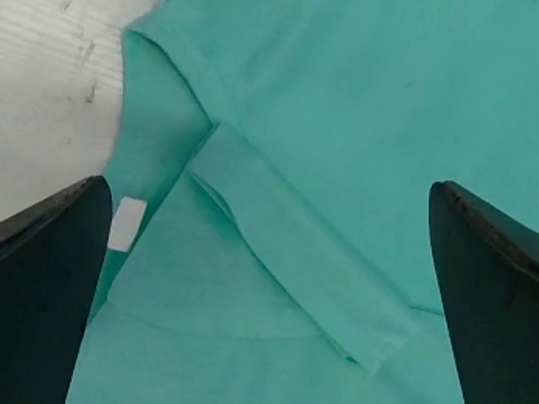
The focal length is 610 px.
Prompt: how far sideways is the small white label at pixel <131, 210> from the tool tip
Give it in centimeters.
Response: left 7.3 cm

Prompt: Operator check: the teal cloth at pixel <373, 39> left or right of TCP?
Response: right

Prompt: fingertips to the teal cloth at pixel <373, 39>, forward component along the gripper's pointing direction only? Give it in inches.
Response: 6.9 in

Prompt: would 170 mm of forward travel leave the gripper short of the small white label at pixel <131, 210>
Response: nope

